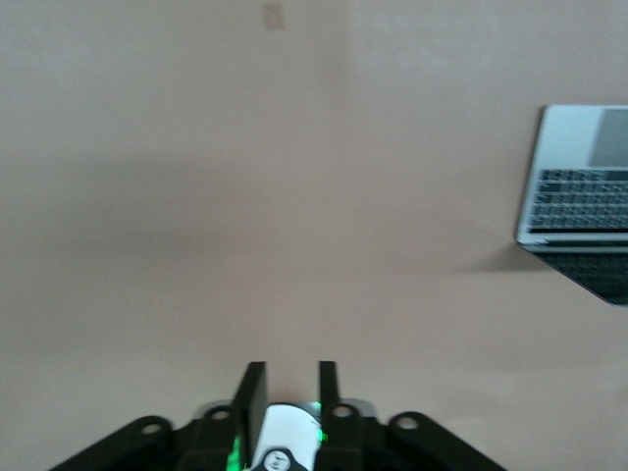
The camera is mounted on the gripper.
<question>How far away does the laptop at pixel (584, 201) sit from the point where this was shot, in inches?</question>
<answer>23.1 in</answer>
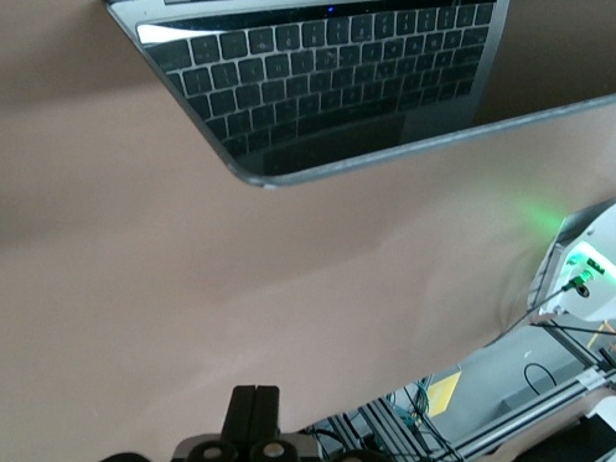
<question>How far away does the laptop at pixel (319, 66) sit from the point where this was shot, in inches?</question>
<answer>7.4 in</answer>
